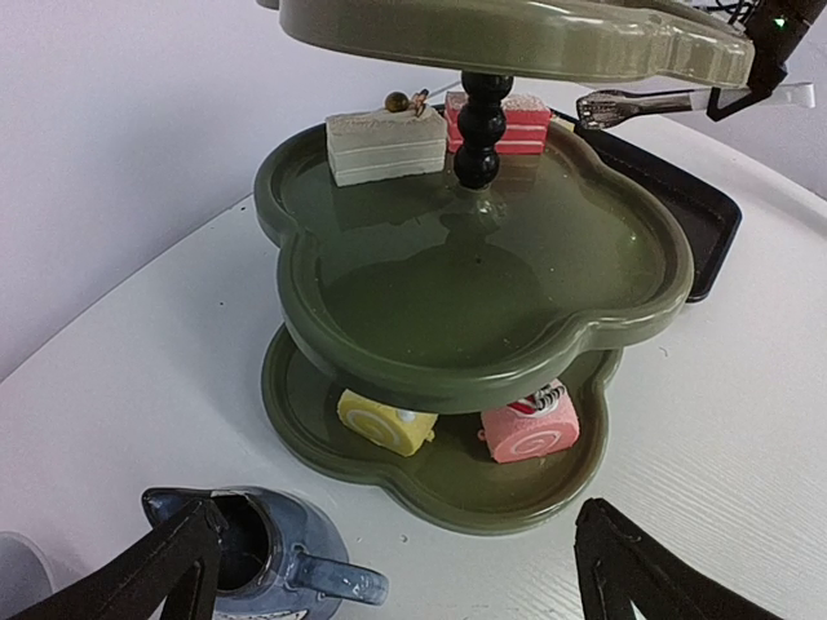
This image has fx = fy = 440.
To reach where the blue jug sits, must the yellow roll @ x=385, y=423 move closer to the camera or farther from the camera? Closer
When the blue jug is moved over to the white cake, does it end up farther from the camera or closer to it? Farther
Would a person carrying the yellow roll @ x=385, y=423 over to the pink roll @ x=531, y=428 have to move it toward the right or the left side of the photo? Right
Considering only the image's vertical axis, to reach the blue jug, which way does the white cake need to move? Down
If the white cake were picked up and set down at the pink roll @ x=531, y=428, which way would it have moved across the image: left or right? Right
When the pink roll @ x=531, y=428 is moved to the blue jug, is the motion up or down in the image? Down
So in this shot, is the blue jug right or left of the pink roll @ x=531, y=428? Left
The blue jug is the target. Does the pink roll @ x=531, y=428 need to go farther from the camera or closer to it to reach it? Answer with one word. Closer
